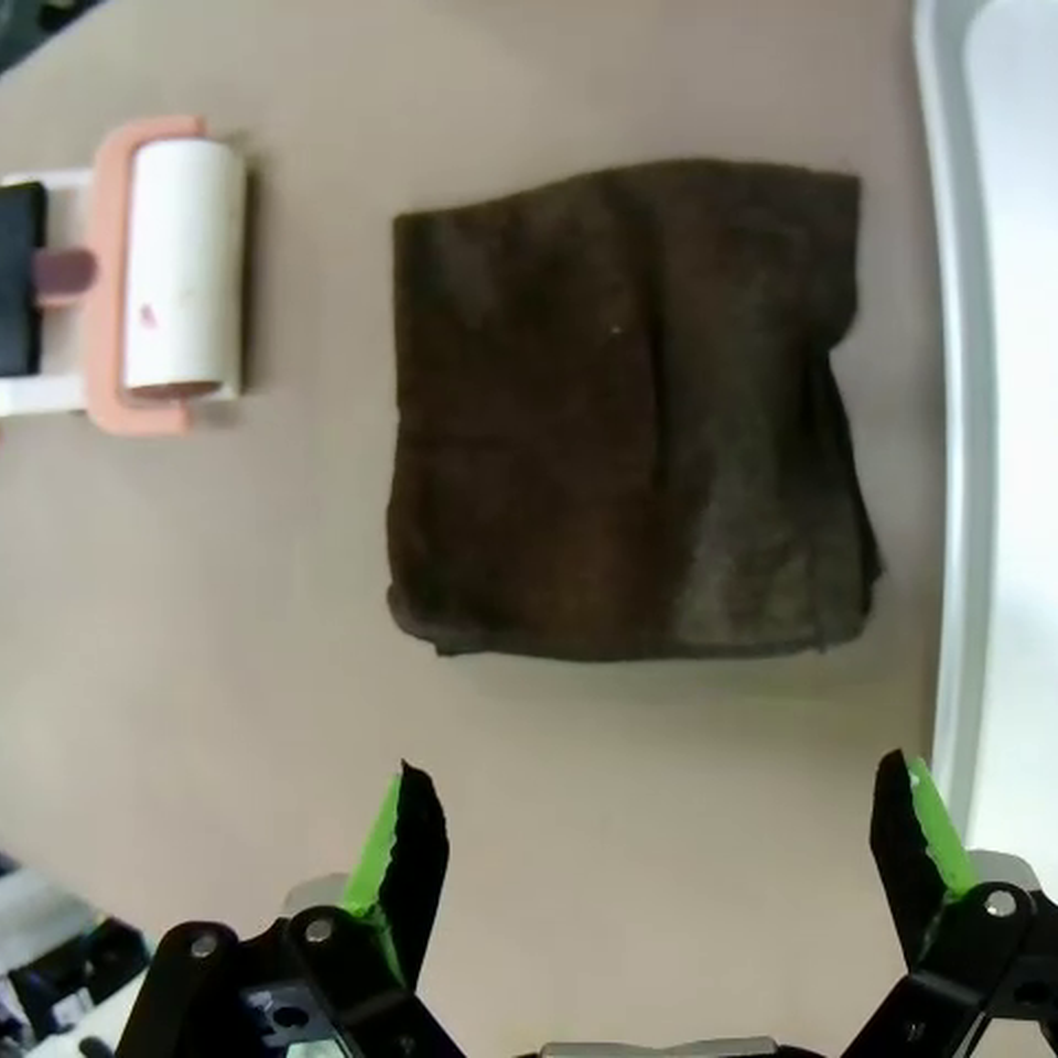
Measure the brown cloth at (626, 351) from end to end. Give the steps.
Real size ≈ 16.2 cm
Opposite edges: (621, 170), (636, 657)
Size in the image = √((636 − 621)² + (657 − 170)²) = 487 px
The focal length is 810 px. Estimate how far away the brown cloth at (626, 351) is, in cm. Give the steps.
Distance from the camera = focal length × real size ÷ size in the image = 810 × 16.2 ÷ 487 = 26.9 cm
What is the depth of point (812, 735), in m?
0.265
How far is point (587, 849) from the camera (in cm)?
30.0
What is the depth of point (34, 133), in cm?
36.9
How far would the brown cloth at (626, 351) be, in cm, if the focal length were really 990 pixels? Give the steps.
Distance from the camera = focal length × real size ÷ size in the image = 990 × 16.2 ÷ 487 = 32.9 cm
